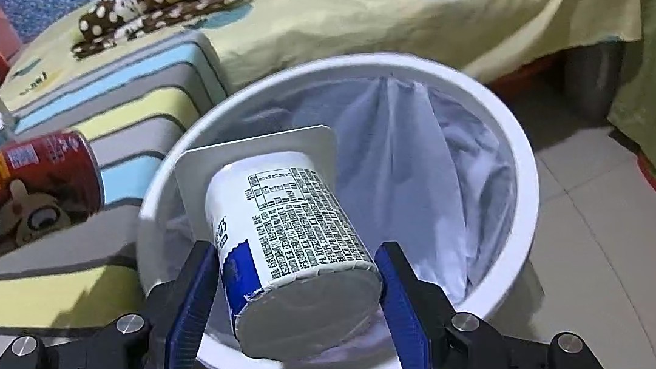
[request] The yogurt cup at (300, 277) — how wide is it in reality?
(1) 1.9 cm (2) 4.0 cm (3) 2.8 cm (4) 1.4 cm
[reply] (2) 4.0 cm
